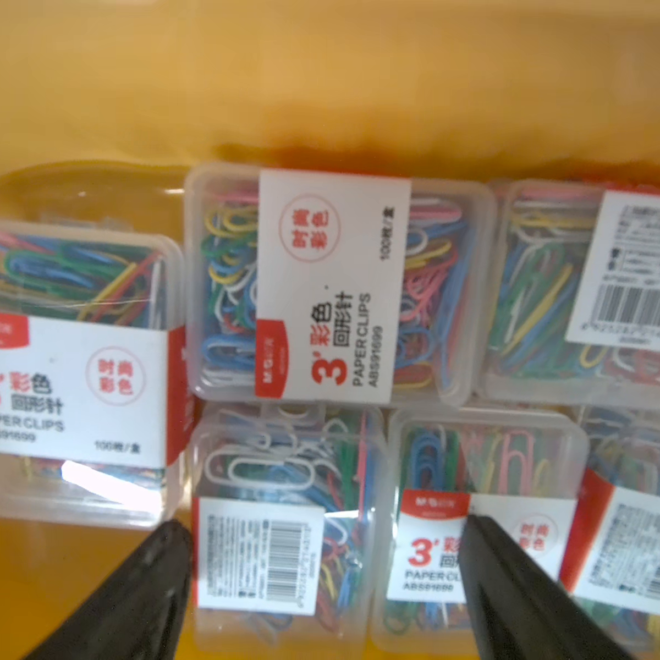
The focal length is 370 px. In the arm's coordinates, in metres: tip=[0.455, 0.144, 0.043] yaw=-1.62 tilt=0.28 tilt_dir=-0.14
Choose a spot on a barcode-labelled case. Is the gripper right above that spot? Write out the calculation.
Barcode-labelled case: at (257, 560)
Going straight down, the gripper lands at: (328, 538)
Gap right in the picture ≈ -0.018 m
Gap up in the picture ≈ -0.005 m
Picture right, in the arm's axes = (cos(yaw), sin(yaw)) = (cos(-1.62), sin(-1.62)) = (-0.049, -0.999)
Picture up, in the arm's axes = (-sin(yaw), cos(yaw)) = (0.999, -0.049)
Move = gap right * picture right + gap up * picture up = -0.018 * (-0.049, -0.999) + (-0.005) * (0.999, -0.049) = (-0.004, 0.018) m
Goal = tip + move = (0.455, 0.144) + (-0.004, 0.018) = (0.451, 0.162) m
Distance to move = sqrt((-0.004)^2 + 0.018^2) = 0.018 m
Lined up (within 0.02 m)? 0.018 < 0.02, so yes
